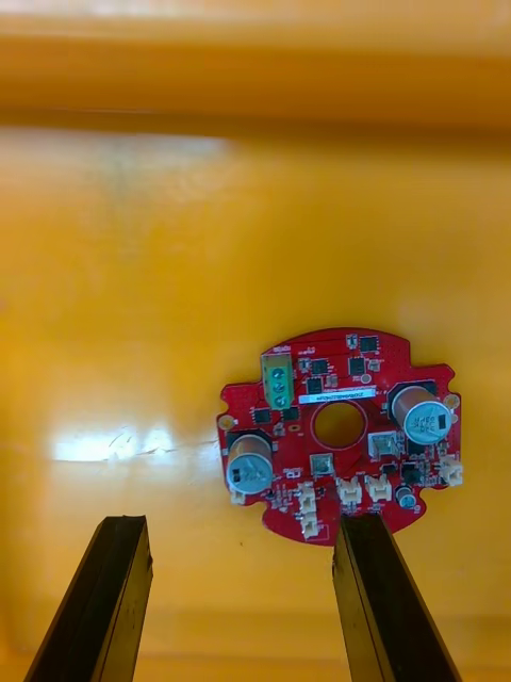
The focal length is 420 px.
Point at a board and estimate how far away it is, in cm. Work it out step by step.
Pixel: (342, 432)
Edge pixels: (221, 452), (460, 418)
Apparent size = √((460 − 221)² + (452 − 418)²) = 241 px
True size ≈ 9.3 cm
Depth = focal length × true size ÷ apparent size = 420 × 9.3 ÷ 241 = 16.2 cm
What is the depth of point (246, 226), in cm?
13.8
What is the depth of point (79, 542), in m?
0.194
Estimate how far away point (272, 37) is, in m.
0.118
